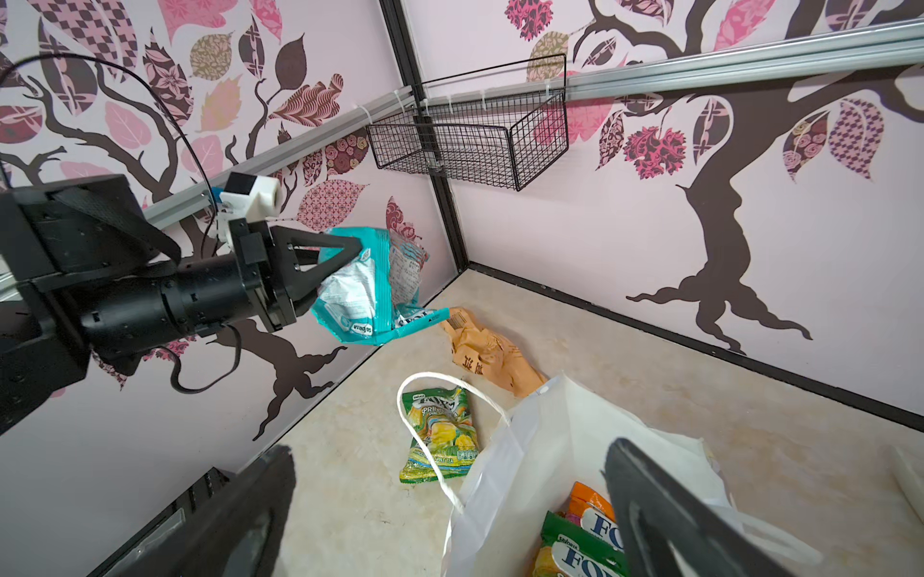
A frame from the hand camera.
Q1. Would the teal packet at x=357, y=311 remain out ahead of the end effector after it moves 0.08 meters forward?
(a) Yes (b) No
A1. (a)

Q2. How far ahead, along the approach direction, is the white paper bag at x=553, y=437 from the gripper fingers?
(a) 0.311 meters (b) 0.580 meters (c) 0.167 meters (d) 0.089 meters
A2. (c)

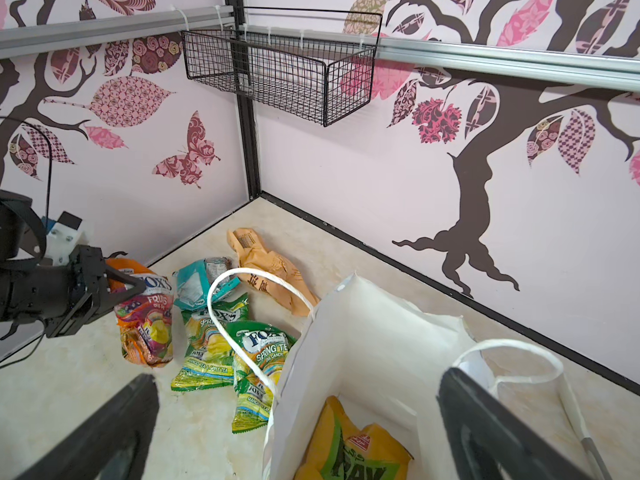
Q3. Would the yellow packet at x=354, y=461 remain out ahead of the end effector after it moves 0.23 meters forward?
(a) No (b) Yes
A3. (a)

